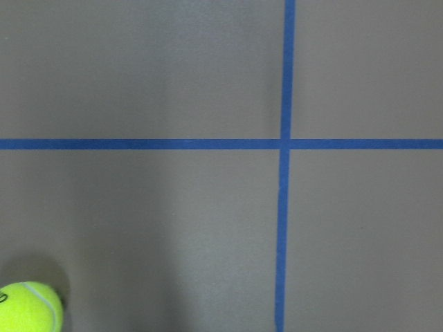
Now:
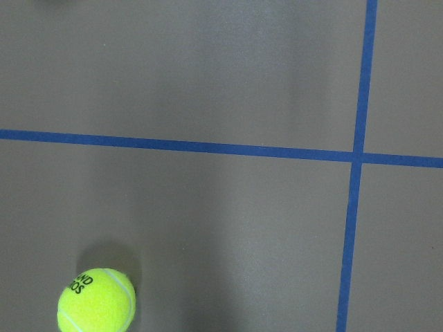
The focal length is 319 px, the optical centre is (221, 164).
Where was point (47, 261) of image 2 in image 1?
out of view
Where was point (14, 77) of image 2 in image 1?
out of view
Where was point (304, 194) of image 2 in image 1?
[234, 185]
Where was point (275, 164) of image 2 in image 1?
[203, 157]
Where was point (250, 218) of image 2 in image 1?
[181, 214]
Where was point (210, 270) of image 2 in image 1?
[143, 271]
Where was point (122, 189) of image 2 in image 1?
[39, 194]
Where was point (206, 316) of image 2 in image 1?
[143, 319]
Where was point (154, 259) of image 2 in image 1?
[82, 265]
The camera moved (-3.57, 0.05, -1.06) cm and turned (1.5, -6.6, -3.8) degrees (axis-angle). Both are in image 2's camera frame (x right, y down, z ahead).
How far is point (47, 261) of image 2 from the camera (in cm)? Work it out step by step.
Match in image 1: out of view, so can't triangulate
Estimated depth ≈ 33.7 cm
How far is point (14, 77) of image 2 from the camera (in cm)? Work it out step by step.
Match in image 1: out of view, so can't triangulate
Estimated depth ≈ 32.7 cm
